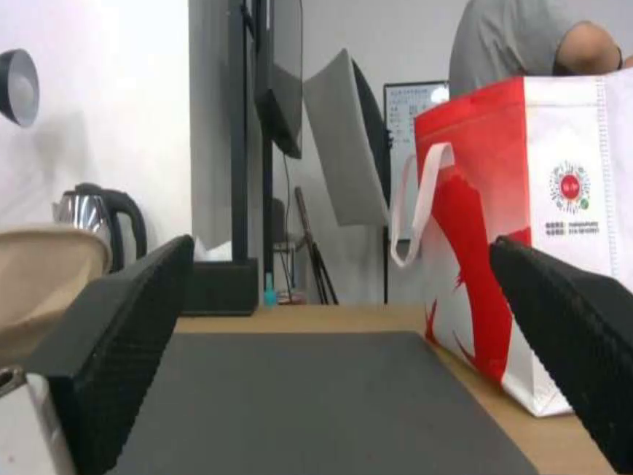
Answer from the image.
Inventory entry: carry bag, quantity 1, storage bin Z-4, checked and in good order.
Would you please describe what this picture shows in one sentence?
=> A camera between two dark gripper fingers looks across a table with a dark grey mat, a red and white bag on the right, a beige object and a shiny kettle on the left, and part of a person in a grey top behind the bag.
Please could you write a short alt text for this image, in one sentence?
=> Gripper's view of a tabletop with a dark mat and a red and white bag.
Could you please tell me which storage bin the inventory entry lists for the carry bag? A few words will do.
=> Storage bin Z-4
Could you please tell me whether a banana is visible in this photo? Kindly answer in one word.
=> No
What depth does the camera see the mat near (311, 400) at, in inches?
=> ~17.3 inches
